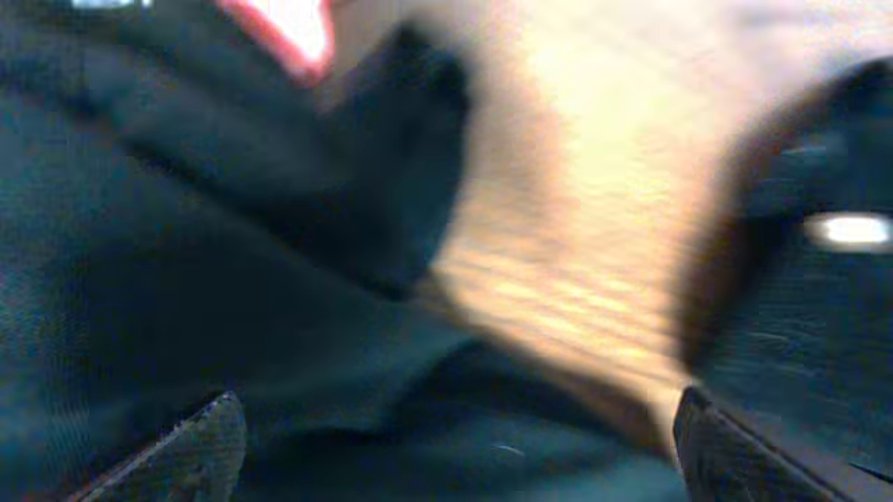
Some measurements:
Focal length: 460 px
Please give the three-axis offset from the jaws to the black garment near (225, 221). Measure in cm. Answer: left: 5.4 centimeters, up: 3.1 centimeters, forward: 3.1 centimeters
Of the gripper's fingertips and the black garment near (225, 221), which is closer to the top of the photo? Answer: the black garment near (225, 221)
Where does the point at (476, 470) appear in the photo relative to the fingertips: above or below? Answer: below
